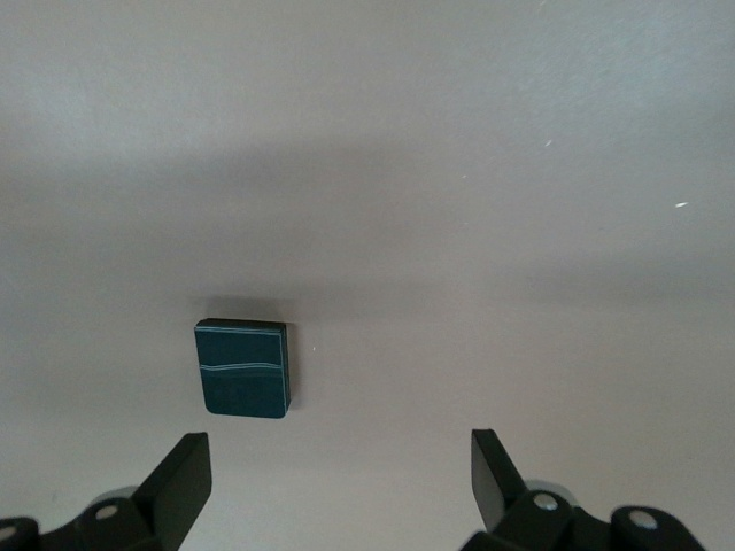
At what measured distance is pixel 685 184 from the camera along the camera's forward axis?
295 millimetres

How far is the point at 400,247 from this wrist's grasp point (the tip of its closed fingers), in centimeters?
18.9

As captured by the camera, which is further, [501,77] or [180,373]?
[180,373]

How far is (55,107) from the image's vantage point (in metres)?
0.325

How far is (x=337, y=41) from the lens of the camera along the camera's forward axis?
0.954ft

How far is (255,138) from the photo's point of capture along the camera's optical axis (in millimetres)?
317

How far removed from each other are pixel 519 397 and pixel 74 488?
0.452 metres

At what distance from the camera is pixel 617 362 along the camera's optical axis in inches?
13.47

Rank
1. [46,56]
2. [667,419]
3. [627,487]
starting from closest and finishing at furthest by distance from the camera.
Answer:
[46,56] → [667,419] → [627,487]

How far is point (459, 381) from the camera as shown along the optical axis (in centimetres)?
36.3

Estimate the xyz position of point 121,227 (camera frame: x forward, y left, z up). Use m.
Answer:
(0.351, 0.198, 0.039)

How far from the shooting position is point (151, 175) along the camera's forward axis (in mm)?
334

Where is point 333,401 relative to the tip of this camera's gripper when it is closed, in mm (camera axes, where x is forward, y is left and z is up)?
(219, 21, -47)

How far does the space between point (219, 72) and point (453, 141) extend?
16.8 cm

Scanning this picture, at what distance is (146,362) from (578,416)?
372 millimetres

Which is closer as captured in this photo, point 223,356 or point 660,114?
point 660,114

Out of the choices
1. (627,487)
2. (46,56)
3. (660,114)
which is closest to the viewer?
(660,114)

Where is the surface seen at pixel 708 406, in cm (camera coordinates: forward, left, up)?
(34.6, -26.5, -10.2)

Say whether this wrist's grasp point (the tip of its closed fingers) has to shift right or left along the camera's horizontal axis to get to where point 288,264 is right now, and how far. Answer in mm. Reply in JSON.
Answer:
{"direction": "left", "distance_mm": 52}

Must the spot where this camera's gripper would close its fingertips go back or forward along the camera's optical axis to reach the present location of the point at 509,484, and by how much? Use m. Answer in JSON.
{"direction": "back", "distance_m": 0.050}

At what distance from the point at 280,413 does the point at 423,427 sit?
0.122 metres

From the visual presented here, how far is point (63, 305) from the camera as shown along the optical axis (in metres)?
0.381

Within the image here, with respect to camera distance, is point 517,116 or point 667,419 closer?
point 517,116

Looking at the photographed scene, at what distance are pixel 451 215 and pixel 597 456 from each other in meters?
0.243

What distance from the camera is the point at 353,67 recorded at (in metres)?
0.294

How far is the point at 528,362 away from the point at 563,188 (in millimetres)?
136

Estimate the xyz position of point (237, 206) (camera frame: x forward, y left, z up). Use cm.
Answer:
(33.5, 10.0, 5.4)
